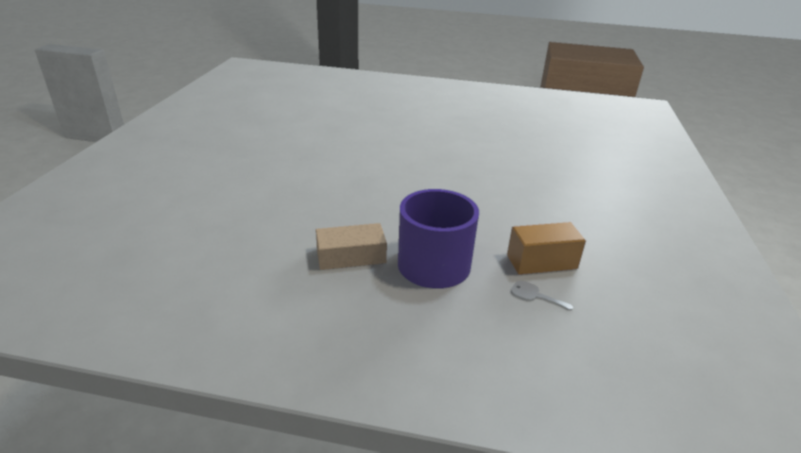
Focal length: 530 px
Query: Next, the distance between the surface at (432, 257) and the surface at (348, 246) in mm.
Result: 86 millimeters
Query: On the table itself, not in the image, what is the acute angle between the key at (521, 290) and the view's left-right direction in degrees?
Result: 31 degrees
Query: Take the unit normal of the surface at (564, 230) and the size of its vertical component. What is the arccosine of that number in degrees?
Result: 0 degrees
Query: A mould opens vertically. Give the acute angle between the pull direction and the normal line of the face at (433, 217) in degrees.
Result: 90 degrees
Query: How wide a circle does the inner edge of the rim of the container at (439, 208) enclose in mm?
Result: 66 millimeters
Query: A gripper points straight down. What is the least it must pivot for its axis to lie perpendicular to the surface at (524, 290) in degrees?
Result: 1 degree
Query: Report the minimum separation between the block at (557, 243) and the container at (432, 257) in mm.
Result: 42 millimeters
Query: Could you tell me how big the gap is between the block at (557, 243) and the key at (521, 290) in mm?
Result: 11 millimeters
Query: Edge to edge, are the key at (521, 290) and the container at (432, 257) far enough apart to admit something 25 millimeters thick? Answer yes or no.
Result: yes
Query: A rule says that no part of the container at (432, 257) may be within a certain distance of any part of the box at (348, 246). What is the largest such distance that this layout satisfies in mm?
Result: 11 millimeters
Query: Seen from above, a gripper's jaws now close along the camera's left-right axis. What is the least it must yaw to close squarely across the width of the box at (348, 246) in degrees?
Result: 76 degrees
